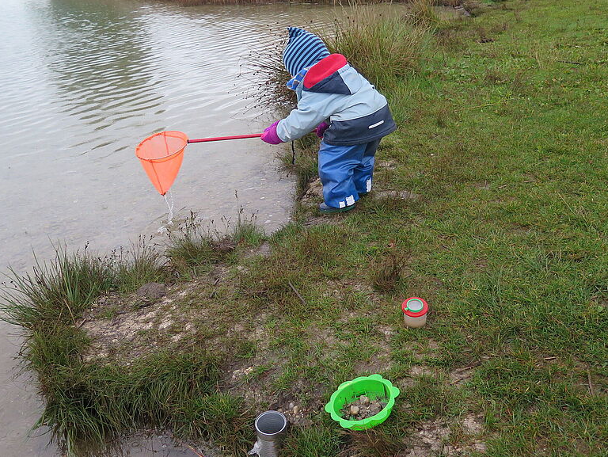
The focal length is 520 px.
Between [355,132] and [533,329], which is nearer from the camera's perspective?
[533,329]

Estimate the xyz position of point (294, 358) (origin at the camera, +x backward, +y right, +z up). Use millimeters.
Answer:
(-2985, -52, -737)

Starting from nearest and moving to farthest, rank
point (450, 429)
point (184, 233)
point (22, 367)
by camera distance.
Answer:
point (450, 429), point (22, 367), point (184, 233)

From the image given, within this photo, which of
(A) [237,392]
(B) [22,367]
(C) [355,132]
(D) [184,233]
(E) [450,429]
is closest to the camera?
(E) [450,429]

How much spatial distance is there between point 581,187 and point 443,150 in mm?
1383

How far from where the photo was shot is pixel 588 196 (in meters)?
4.00

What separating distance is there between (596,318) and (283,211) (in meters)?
2.85

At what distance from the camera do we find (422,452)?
7.83 ft

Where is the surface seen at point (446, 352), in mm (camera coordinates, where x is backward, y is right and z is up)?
(-2834, 769, -669)

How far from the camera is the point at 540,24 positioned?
932 cm

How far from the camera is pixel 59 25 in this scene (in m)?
17.6

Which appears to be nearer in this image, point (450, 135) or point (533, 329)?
point (533, 329)

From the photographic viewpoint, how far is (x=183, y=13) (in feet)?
56.4

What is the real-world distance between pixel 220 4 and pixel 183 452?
17.9 metres

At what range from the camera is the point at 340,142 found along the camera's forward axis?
416 cm

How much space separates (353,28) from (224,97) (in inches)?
91.2

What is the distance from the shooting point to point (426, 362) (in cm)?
281

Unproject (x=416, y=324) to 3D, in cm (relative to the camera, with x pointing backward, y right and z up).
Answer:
(-300, 64, -55)

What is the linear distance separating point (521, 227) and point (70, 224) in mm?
4184

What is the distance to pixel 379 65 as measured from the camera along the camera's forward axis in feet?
24.2

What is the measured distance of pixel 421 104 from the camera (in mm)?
6467

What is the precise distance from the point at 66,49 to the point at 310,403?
13.4 meters

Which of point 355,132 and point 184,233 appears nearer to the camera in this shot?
point 355,132
